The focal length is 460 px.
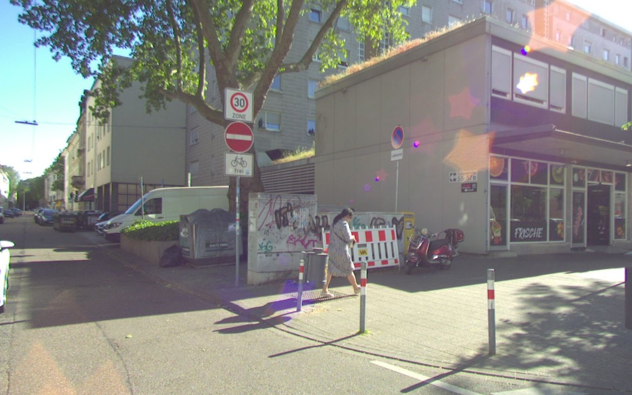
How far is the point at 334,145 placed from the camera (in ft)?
69.1

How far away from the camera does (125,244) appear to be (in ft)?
60.7

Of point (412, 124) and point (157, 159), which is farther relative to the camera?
point (157, 159)

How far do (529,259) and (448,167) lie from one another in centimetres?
391

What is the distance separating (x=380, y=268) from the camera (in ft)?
35.2

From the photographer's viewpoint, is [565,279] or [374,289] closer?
[374,289]

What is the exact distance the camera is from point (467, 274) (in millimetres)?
11399

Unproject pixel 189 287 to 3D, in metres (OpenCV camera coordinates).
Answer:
(-2.95, 2.04, 10.75)

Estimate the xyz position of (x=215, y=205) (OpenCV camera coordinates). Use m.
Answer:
(-4.82, 0.39, 22.33)

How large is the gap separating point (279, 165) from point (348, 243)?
19452 mm

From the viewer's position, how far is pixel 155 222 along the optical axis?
20.8 metres

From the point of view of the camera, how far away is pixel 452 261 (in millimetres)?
10694

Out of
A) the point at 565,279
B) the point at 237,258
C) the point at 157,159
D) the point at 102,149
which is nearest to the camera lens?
the point at 565,279

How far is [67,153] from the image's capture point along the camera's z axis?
78.5 meters

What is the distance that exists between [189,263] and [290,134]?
819 inches

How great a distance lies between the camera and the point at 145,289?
10.7 metres

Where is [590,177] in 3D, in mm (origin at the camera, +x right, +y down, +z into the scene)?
(10383, -737, 17081)

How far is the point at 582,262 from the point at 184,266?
12502 millimetres

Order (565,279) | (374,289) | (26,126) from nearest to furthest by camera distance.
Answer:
(374,289)
(565,279)
(26,126)

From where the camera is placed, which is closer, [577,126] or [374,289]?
[374,289]

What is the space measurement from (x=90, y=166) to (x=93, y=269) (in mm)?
39840

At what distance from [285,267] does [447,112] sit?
8713 mm

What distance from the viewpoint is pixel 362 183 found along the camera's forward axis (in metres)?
19.1
